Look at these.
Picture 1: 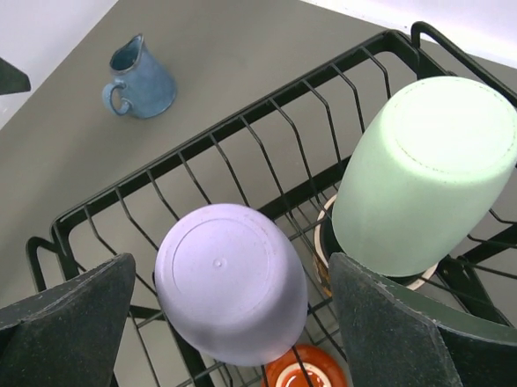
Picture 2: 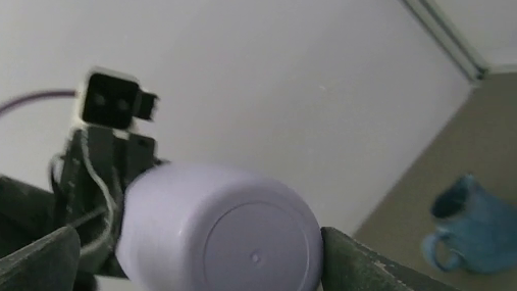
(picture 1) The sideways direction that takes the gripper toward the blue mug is left.
